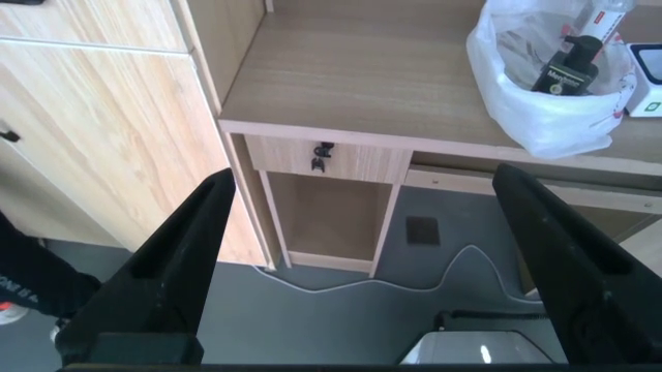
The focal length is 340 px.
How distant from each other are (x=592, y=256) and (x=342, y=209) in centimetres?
103.1

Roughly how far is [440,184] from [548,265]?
0.56 meters

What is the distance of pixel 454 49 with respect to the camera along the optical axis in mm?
659

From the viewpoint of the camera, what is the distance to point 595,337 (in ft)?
0.26

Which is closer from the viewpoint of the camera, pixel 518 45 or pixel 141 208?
pixel 518 45

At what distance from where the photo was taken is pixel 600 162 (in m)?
0.52

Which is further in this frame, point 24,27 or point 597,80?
point 597,80

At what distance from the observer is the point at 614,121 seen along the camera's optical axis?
1.573ft

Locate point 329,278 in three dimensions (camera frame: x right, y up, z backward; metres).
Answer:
(-0.005, -0.272, -1.130)

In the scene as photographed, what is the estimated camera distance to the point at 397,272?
1142mm

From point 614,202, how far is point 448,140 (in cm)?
35.7

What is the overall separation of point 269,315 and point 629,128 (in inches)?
38.28

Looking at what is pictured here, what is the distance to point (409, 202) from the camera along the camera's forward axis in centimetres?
129.1

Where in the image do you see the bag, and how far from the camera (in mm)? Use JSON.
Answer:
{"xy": [553, 98], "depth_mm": 429}

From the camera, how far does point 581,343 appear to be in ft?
0.28

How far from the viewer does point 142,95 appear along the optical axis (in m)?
0.52

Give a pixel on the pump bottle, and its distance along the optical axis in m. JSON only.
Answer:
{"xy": [567, 67], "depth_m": 0.476}

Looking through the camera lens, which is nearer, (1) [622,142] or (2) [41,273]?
(1) [622,142]

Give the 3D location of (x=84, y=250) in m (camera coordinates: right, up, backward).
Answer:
(-0.857, -0.189, -1.189)
